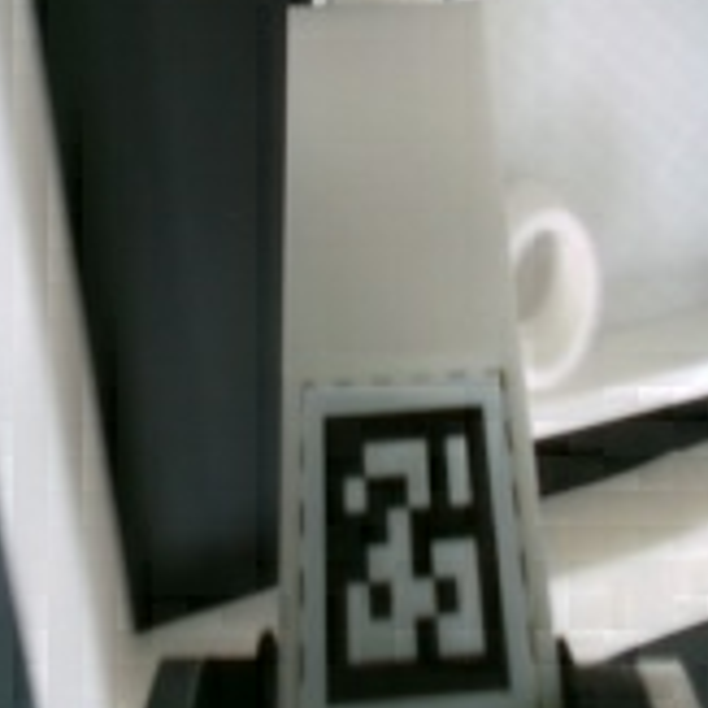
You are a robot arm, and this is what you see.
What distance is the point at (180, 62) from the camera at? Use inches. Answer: 8.4
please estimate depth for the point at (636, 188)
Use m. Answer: 0.231
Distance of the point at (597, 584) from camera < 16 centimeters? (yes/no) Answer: no
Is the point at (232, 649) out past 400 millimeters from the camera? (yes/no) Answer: no
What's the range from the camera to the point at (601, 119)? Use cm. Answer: 22.6
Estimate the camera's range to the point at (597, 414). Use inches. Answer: 8.5
